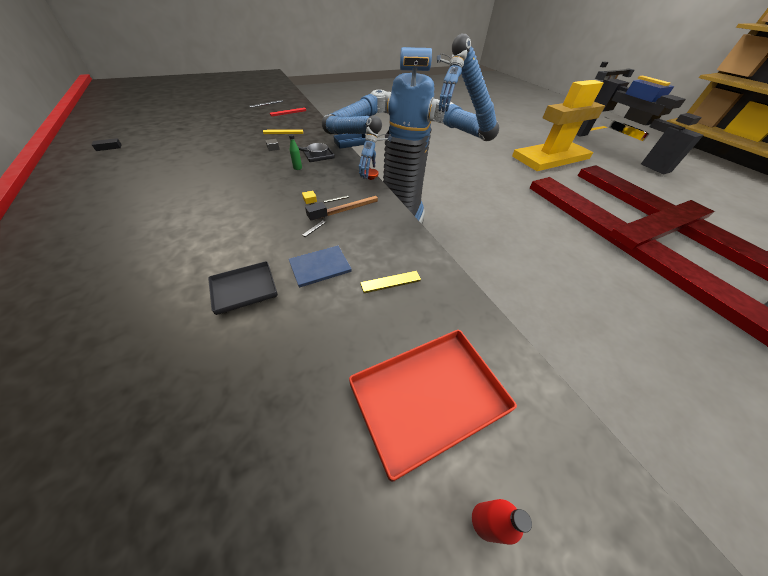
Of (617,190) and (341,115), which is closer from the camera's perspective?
(341,115)

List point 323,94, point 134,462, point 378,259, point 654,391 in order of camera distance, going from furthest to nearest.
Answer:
point 323,94 → point 654,391 → point 378,259 → point 134,462

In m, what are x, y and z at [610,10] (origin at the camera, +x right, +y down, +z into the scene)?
(4.351, -5.331, 5.293)

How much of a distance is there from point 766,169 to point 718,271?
327.4 centimetres

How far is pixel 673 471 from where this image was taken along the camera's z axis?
155.0cm

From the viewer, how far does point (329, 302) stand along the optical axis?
1.032 meters

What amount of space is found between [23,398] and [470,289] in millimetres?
1426

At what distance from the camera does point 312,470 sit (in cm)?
68.9

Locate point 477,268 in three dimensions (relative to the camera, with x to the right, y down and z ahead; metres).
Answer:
(0.864, -0.180, 2.547)

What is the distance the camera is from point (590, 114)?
3.666 meters

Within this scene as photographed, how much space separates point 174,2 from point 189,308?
7323 millimetres

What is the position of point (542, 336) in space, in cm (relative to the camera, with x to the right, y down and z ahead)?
(120.5, 36.9, 209.5)

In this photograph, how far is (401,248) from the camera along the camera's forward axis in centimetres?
124.8

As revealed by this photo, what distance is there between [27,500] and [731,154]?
7771mm

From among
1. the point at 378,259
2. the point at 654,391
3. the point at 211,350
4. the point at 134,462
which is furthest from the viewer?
the point at 654,391

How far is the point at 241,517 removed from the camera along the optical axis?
2.051 feet

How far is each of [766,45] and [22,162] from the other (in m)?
7.928

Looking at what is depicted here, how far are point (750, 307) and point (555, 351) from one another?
1.735 meters

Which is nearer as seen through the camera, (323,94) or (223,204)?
(223,204)

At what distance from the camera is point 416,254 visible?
1226mm

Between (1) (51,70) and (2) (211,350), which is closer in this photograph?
(2) (211,350)

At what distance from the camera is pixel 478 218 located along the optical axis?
3.066 m

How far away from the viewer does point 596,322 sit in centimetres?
220.3
